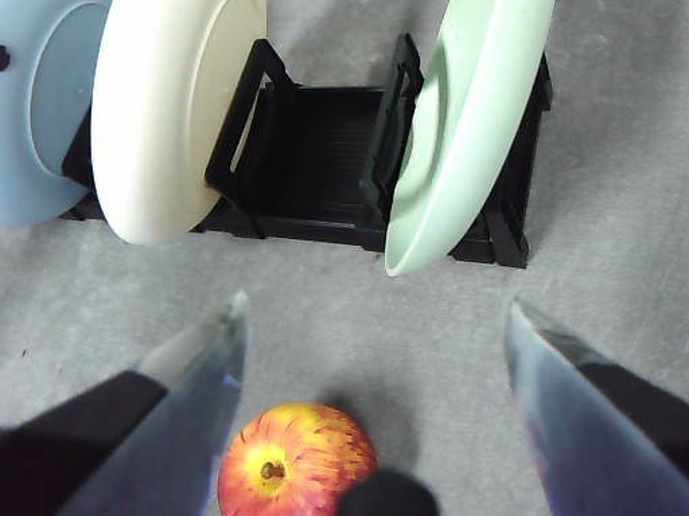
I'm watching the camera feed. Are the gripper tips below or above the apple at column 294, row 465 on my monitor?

above

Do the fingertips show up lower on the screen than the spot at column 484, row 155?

yes

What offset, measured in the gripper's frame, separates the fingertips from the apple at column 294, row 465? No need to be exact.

4 cm left / 14 cm down / 10 cm forward

